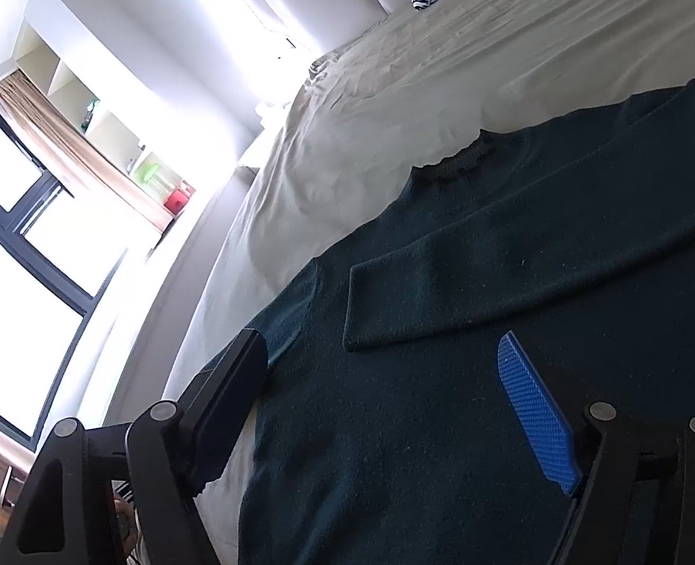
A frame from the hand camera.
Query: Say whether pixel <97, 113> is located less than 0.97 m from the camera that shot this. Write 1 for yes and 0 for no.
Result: 0
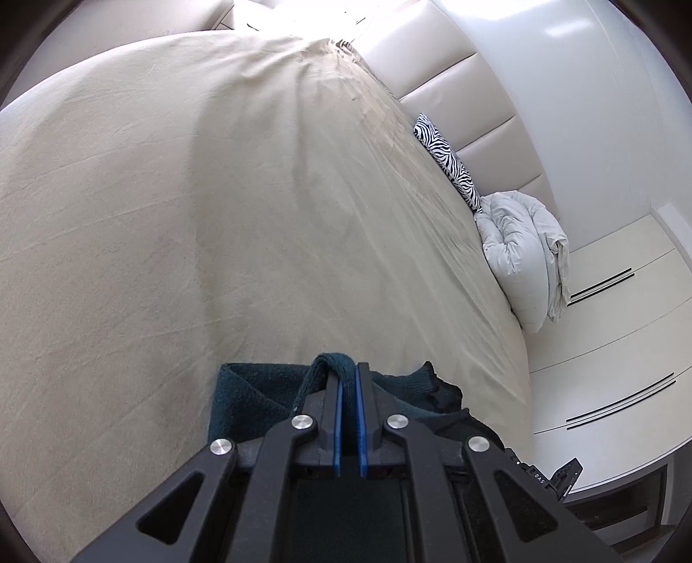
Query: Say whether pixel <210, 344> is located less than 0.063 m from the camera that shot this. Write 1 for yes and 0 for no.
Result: 0
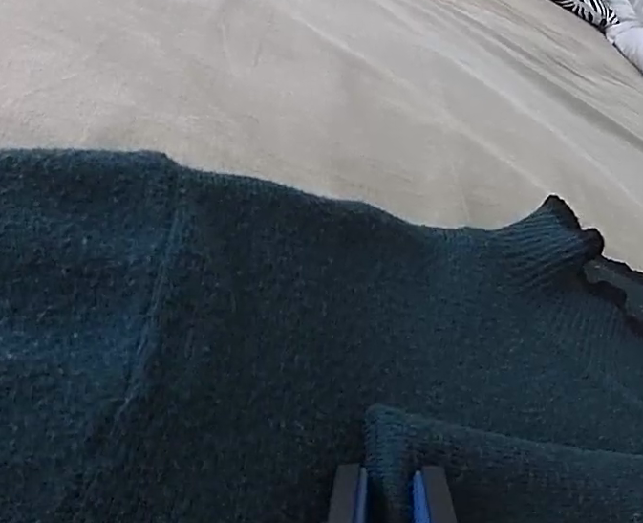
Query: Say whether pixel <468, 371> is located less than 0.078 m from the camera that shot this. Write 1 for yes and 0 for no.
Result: 0
